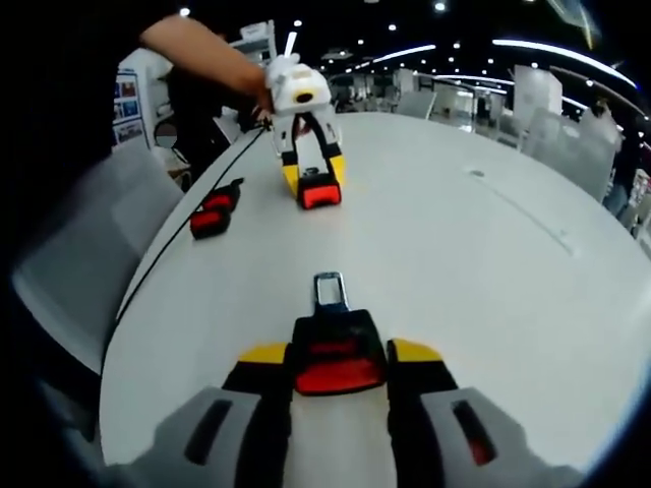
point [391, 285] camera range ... 6.5in.
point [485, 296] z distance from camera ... 5.6in.
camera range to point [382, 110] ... 181.8in.
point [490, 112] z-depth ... 132.5in.
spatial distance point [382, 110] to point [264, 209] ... 227.2in.
